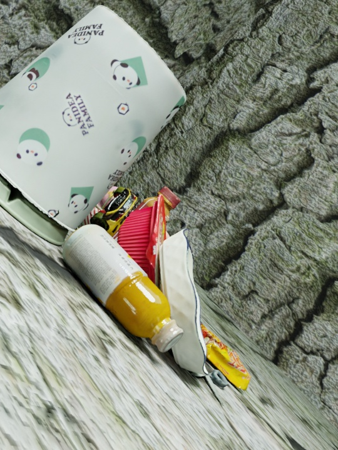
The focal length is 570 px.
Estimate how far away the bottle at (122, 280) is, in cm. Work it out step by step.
Edge pixels: (72, 232), (174, 346)
Actual size ≈ 19.4 cm
Size in pixels = √((174 - 72)² + (346 - 232)²) = 153 px
Distance = focal length · actual size / size in pixels = 570 · 19.4 / 153 = 72.3 cm
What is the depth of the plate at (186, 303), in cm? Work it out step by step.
Edge pixels: (176, 232), (199, 377)
Actual size ≈ 20.9 cm
Size in pixels = √((199 - 176)² + (377 - 232)²) = 147 px
Distance = focal length · actual size / size in pixels = 570 · 20.9 / 147 = 81.0 cm
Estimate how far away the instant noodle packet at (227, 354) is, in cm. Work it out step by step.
Edge pixels: (201, 330), (250, 379)
Actual size ≈ 13.3 cm
Size in pixels = √((250 - 201)² + (379 - 330)²) = 69 px
Distance = focal length · actual size / size in pixels = 570 · 13.3 / 69 = 109.9 cm
